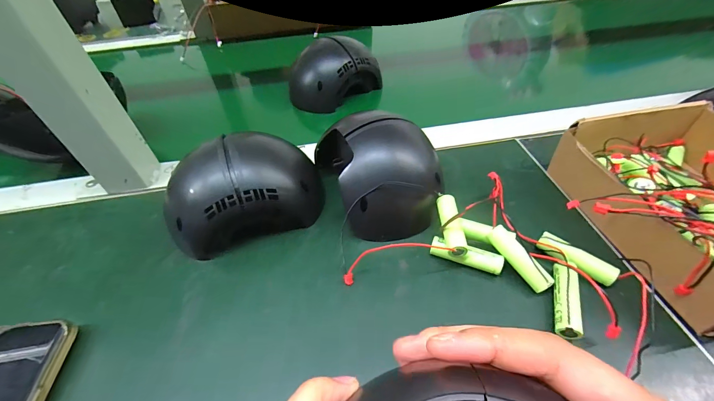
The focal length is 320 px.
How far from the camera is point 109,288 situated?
242mm

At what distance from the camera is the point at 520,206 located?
271 mm

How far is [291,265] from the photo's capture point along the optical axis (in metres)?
0.239

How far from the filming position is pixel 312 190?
0.881ft

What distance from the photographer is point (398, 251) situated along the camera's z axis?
0.246 meters

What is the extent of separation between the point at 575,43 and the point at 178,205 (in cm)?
99.8

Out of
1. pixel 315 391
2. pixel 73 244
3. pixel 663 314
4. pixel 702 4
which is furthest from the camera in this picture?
pixel 702 4

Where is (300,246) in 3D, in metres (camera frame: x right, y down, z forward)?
(-0.045, 0.037, 0.252)

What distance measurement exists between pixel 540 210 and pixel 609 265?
0.223ft

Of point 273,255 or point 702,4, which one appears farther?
point 702,4

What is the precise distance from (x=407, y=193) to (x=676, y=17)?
1.009 metres

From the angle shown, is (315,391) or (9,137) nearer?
(315,391)

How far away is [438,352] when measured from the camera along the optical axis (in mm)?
112

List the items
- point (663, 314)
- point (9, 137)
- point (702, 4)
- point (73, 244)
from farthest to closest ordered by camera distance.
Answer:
point (702, 4), point (9, 137), point (73, 244), point (663, 314)

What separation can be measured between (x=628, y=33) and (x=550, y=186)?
0.836 meters

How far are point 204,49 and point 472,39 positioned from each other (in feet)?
2.330

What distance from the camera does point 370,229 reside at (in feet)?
0.809

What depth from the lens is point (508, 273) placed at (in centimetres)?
22.5

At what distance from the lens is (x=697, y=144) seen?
28.5cm

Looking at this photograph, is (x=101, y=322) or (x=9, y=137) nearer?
(x=101, y=322)

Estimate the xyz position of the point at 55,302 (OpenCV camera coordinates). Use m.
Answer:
(-0.224, 0.076, 0.234)

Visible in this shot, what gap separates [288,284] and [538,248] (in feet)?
0.610

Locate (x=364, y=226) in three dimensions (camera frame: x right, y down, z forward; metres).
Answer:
(0.006, 0.020, 0.245)
